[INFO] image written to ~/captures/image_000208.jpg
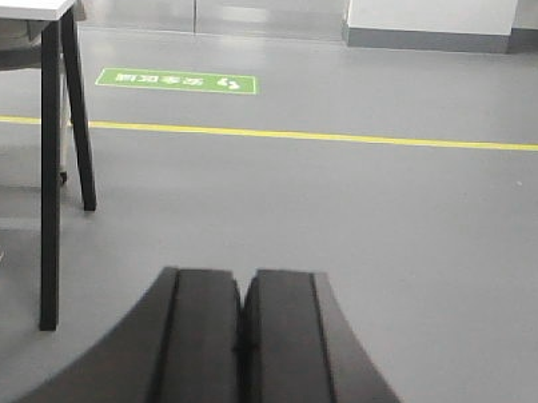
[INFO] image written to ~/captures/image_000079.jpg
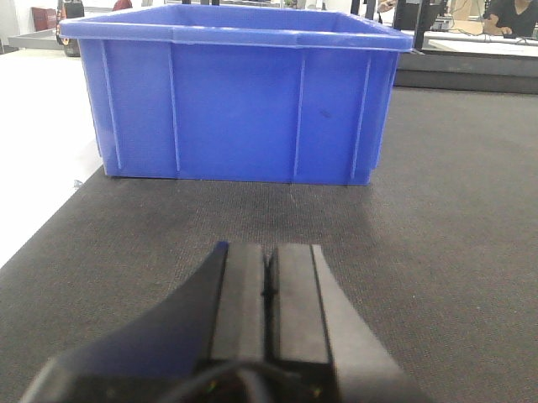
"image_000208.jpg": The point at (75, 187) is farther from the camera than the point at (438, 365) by 0.60 m.
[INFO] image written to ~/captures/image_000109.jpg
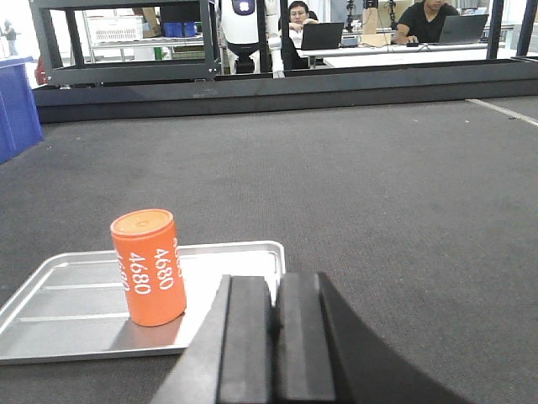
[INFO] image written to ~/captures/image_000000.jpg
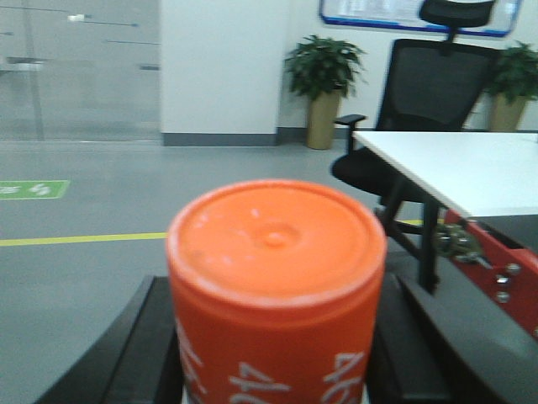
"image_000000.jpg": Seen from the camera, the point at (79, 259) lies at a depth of 1.89 m.
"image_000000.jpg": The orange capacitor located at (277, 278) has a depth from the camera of 0.08 m.
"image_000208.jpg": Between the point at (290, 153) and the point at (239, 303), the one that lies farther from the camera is the point at (290, 153).
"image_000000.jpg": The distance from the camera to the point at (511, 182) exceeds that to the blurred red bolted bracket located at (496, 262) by 0.38 m.
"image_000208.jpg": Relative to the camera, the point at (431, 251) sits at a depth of 1.93 m.
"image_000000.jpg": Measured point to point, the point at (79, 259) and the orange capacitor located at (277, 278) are 2.03 m apart.
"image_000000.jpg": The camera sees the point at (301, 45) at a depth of 3.56 m.
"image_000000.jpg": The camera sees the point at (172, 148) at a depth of 3.44 m.
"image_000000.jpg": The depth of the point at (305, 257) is 0.08 m.
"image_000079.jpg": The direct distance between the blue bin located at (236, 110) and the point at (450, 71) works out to 0.75 m.
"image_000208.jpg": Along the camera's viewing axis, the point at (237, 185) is 2.22 m out.
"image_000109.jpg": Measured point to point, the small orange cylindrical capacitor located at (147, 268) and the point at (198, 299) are 0.06 m apart.
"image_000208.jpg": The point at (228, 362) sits 0.09 m from the camera.
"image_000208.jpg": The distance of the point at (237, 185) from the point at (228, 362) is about 2.13 m.
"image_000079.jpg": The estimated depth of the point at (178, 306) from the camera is 0.08 m.
